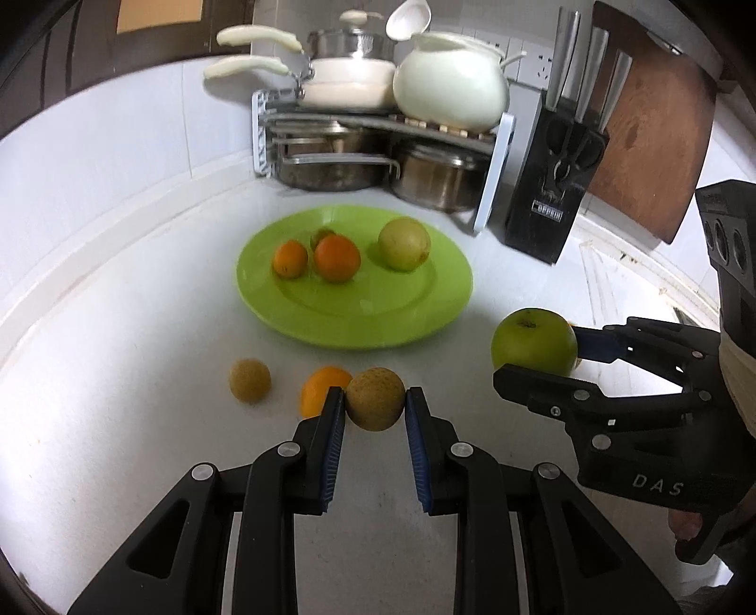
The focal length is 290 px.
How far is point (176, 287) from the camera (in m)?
0.244
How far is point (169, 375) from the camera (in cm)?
17.6
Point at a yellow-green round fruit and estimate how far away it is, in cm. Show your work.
Pixel: (404, 243)
Endpoints: (388, 269), (419, 221)
Size in pixels = √((419 - 388)² + (269 - 221)²) = 57 px
Actual size ≈ 5.4 cm
Distance from the camera = focal length × actual size / size in pixels = 290 × 5.4 / 57 = 27.5 cm
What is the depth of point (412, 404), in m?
0.107
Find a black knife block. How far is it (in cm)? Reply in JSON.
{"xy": [553, 188], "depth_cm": 28.5}
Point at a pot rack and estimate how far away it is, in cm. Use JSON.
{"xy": [378, 141], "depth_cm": 38.9}
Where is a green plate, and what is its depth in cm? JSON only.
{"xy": [416, 317], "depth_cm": 22.4}
